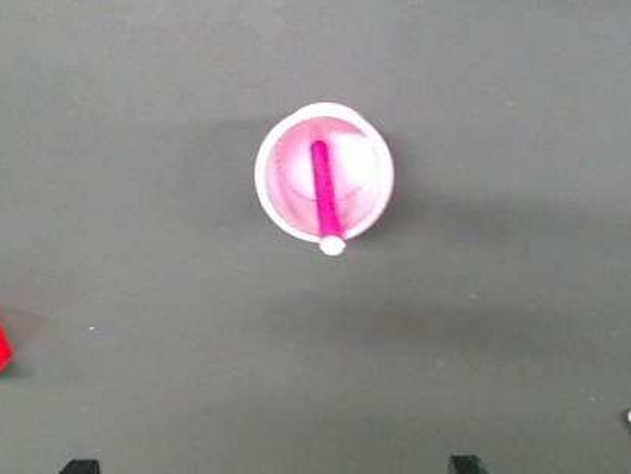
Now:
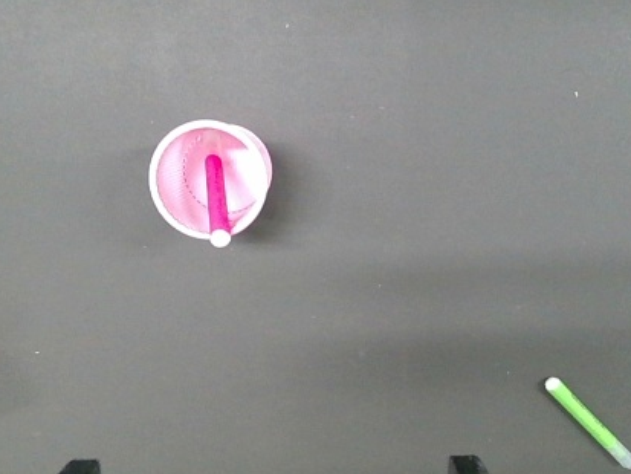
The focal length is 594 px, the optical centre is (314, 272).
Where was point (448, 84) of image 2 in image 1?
[589, 86]
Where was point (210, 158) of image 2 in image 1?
[314, 143]
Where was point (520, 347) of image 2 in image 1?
[610, 376]
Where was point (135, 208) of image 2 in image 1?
[216, 186]
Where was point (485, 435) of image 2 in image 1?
[556, 459]
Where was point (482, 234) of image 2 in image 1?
[593, 254]
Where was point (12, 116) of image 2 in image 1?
[89, 68]
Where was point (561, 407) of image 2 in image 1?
out of view
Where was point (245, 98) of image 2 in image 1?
[357, 76]
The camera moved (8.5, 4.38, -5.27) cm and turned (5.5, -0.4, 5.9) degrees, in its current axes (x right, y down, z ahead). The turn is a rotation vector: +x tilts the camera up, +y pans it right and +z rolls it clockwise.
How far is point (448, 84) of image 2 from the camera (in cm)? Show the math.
In image 1: (589, 86)
Lens distortion: small
Without the rotation = (589, 86) rotated by (-5.5, 0.4, -5.9) degrees = (569, 120)
Disparity in x = 569 - 448 = 121 px
Pixels from centre = 569 - 314 = 255 px
Depth = (focal length * move right - pixels from centre * move ahead) / disparity = (594 * 8.5 - 255 * (-5.27)) / 121 = (5049 - (-1343.85)) / 121 = 6392.85 / 121 = 52.8 cm
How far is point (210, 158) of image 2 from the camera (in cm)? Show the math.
In image 1: (314, 143)
Lens distortion: small
Without the rotation = (314, 143) rotated by (-5.5, 0.4, -5.9) degrees = (308, 202)
Disparity in x = 308 - 210 = 98 px
Pixels from centre = 308 - 314 = -6 px
Depth = (focal length * move right - pixels from centre * move ahead) / disparity = (594 * 8.5 - (-6) * (-5.27)) / 98 = (5049 - 31.62) / 98 = 5017.38 / 98 = 51.2 cm
